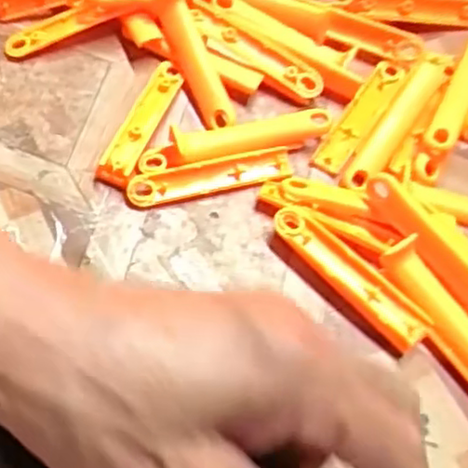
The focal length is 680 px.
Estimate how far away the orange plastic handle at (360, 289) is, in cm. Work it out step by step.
Edges: (278, 209), (417, 344)
Physical span ≈ 8.1 cm
Span in pixels = √((417 - 278)² + (344 - 209)²) = 194 px
Distance = focal length · physical span / span in pixels = 680 · 8.1 / 194 = 28.4 cm
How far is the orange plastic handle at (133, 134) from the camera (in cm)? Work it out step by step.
Edges: (176, 71), (106, 184)
Physical span ≈ 6.2 cm
Span in pixels = √((176 - 106)² + (184 - 71)²) = 133 px
Distance = focal length · physical span / span in pixels = 680 · 6.2 / 133 = 31.7 cm
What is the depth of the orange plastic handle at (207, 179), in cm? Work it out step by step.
Edges: (124, 194), (289, 160)
Physical span ≈ 7.6 cm
Span in pixels = √((289 - 124)² + (194 - 160)²) = 168 px
Distance = focal length · physical span / span in pixels = 680 · 7.6 / 168 = 30.8 cm
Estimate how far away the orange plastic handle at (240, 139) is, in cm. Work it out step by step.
Edges: (173, 148), (330, 124)
Physical span ≈ 7.4 cm
Span in pixels = √((330 - 173)² + (148 - 124)²) = 159 px
Distance = focal length · physical span / span in pixels = 680 · 7.4 / 159 = 31.6 cm
